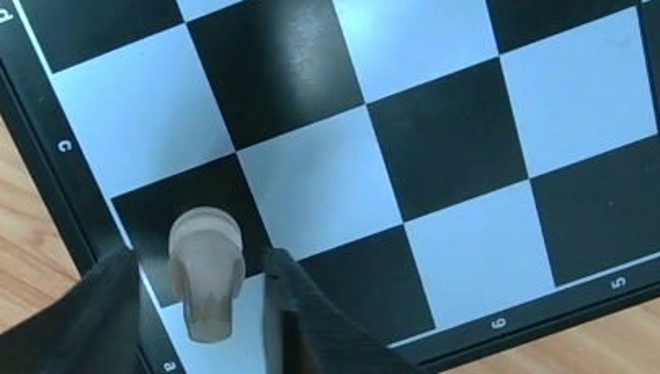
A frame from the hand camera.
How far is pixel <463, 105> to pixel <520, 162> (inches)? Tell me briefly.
The distance of pixel <463, 105> from pixel <520, 162> is about 0.8 inches.
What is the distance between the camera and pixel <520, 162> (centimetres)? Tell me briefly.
Pixel <520, 162> appears at a camera distance of 17.5 centimetres.
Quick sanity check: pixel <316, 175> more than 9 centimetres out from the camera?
yes
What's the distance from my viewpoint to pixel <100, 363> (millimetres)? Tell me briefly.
The depth of pixel <100, 363> is 105 millimetres.
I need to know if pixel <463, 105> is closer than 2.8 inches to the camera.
no
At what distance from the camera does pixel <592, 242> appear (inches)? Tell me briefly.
Pixel <592, 242> lies at roughly 7.4 inches from the camera.
